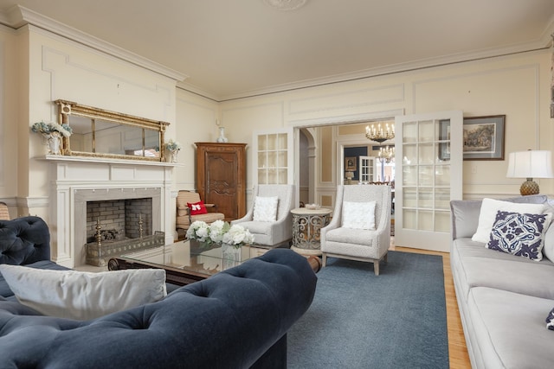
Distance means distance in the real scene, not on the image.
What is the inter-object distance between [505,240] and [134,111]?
4.53m

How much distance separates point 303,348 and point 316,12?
311 cm

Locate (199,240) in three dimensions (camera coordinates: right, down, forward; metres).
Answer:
(-0.71, 0.51, 2.80)

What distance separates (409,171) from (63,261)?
15.2 ft

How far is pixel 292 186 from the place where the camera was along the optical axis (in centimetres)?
452

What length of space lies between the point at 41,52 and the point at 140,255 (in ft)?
8.69

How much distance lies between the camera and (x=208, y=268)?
7.06ft

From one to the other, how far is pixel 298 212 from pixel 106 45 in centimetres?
328

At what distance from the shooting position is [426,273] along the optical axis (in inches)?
128

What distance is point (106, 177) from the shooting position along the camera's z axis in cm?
394

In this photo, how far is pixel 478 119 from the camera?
4199 mm

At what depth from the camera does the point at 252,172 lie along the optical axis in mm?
5867

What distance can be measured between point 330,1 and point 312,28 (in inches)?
21.1

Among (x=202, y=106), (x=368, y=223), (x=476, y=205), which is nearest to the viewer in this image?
(x=476, y=205)

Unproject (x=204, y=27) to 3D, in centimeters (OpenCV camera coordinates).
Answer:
(-83, -181, 353)

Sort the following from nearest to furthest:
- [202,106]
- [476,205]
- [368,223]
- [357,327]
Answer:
[357,327], [476,205], [368,223], [202,106]

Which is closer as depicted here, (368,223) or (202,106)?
(368,223)

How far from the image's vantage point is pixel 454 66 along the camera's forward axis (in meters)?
4.32

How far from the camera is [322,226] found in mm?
4125

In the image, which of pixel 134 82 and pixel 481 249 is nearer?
pixel 481 249

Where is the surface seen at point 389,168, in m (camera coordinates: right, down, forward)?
(3.95, -0.58, 10.74)

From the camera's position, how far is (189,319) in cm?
61

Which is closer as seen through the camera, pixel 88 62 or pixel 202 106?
pixel 88 62
